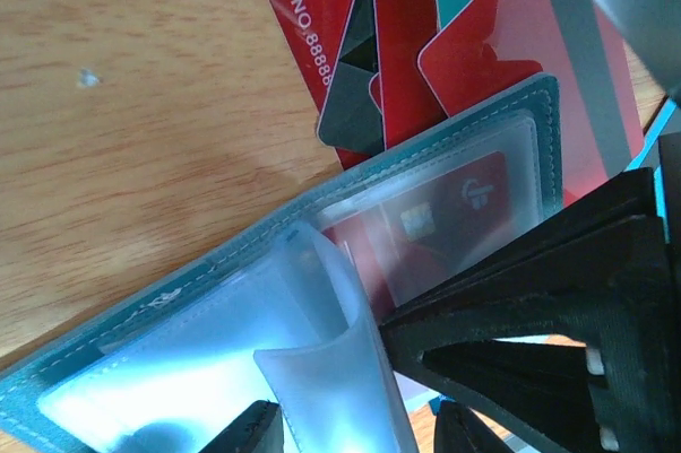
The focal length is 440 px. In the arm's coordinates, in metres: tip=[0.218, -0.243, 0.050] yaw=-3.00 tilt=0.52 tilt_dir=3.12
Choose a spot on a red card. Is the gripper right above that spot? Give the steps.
Red card: pixel (462, 67)
Where the gripper would land: (340, 397)
Error right in the image ≈ 0.048 m
Error up in the image ≈ 0.065 m
Image right, in the arm's axes = (cos(yaw), sin(yaw)) = (cos(-3.00), sin(-3.00)) = (-0.990, -0.141)
Image up, in the arm's axes = (-sin(yaw), cos(yaw)) = (0.141, -0.990)
Move = error right × image right + error up × image up = 0.048 × (-0.990, -0.141) + 0.065 × (0.141, -0.990) = (-0.038, -0.071) m
Target = tip + move = (0.218, -0.243) + (-0.038, -0.071) = (0.180, -0.314) m
Length of the move = √((-0.038)² + (-0.071)²) = 0.081 m
Lined up (within 0.02 m)? 0.081 ≥ 0.02, so no
